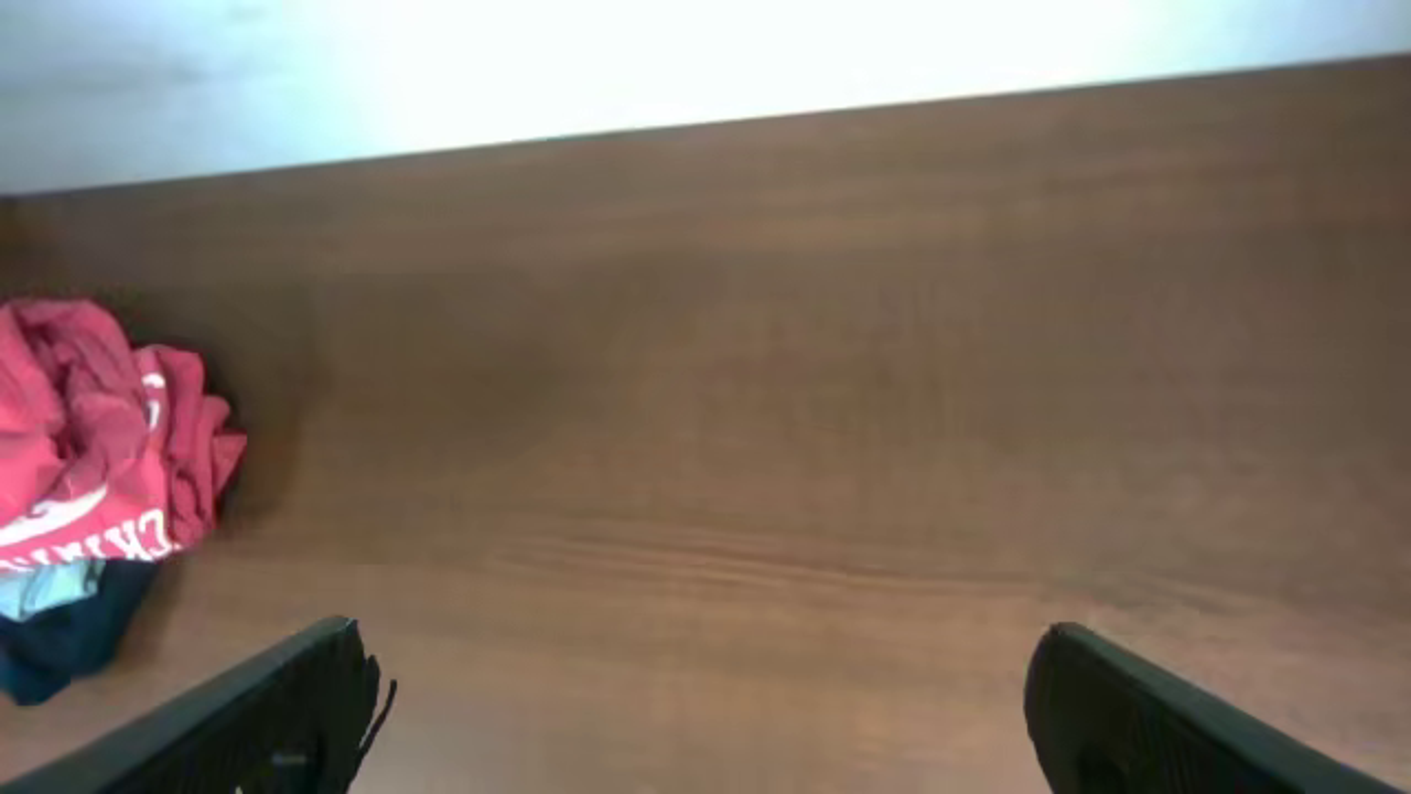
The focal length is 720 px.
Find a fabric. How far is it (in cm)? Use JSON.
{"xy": [120, 448], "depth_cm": 54.4}
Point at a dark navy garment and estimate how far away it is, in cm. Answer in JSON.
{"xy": [56, 647], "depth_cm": 53.3}
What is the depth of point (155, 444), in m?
0.56
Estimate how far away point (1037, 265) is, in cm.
53.0
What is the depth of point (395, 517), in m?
0.56
